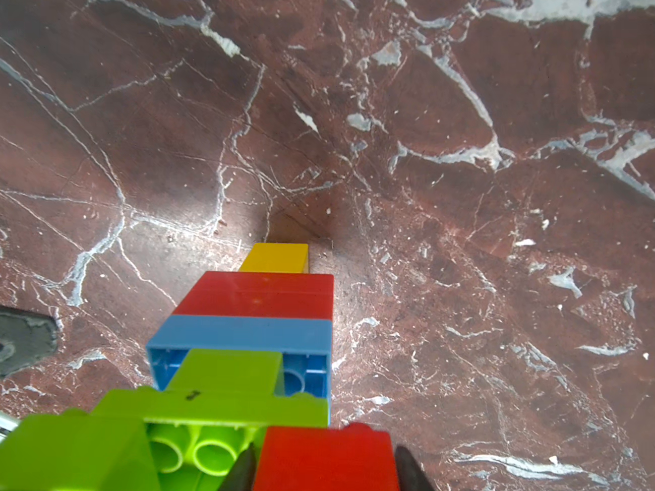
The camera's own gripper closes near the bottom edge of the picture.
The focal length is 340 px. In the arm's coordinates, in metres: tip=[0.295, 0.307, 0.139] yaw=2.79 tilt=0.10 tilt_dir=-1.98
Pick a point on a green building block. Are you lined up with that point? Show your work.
Green building block: pixel (76, 461)
Where the gripper would land: (325, 464)
Offset right in the image ≈ -0.057 m
Offset up in the image ≈ 0.015 m
Image right, in the arm's axes = (cos(yaw), sin(yaw)) = (cos(2.79), sin(2.79)) = (-0.939, 0.344)
Image up, in the arm's axes = (-sin(yaw), cos(yaw)) = (-0.344, -0.939)
Move = offset right × image right + offset up × image up = -0.057 × (-0.939, 0.344) + 0.015 × (-0.344, -0.939) = (0.048, -0.034) m
Goal = tip + move = (0.295, 0.307) + (0.048, -0.034) = (0.343, 0.273) m
Distance to move = √(0.048² + (-0.034)²) = 0.059 m
Lined up (within 0.02 m)? 0.059 ≥ 0.02, so no
